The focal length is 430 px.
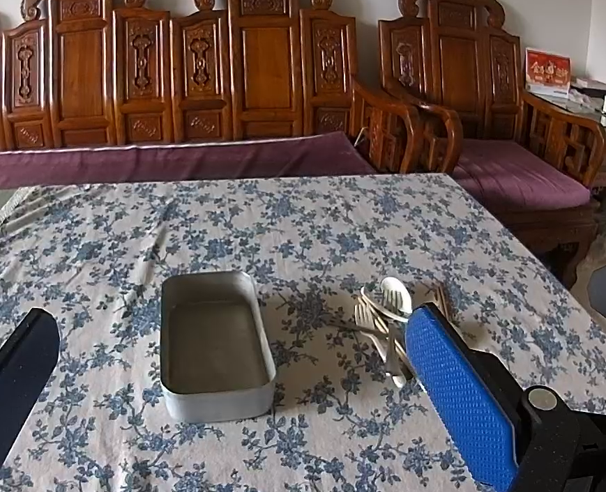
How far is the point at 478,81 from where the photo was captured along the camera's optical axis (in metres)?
1.64

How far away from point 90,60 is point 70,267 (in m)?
1.10

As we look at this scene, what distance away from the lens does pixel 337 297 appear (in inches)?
25.27

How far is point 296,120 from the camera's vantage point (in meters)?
1.57

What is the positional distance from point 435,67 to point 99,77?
133.5cm

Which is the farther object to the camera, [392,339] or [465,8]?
[465,8]

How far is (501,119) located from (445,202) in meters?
1.05

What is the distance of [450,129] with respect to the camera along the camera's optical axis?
3.672ft

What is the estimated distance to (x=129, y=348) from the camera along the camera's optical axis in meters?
0.51

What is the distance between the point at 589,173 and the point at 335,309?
1.30 m

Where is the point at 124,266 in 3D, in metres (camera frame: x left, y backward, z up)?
(0.290, -0.661, -0.039)

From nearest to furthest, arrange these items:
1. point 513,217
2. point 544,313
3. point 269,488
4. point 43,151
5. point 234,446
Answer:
point 269,488, point 234,446, point 544,313, point 513,217, point 43,151

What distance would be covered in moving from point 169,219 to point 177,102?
842mm

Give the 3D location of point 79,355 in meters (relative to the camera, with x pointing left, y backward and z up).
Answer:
(0.280, -0.489, -0.151)

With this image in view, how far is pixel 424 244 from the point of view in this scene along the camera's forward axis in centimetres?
77.9

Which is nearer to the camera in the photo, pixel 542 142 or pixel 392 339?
pixel 392 339

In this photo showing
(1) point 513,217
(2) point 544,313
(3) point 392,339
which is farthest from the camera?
(1) point 513,217

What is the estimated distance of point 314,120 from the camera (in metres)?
1.58

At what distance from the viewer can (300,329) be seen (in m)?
0.58

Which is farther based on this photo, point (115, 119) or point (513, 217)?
point (115, 119)

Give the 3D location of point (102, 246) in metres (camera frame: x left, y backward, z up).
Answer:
(0.351, -0.702, -0.007)

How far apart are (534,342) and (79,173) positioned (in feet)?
4.27

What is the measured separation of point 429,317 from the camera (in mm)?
114
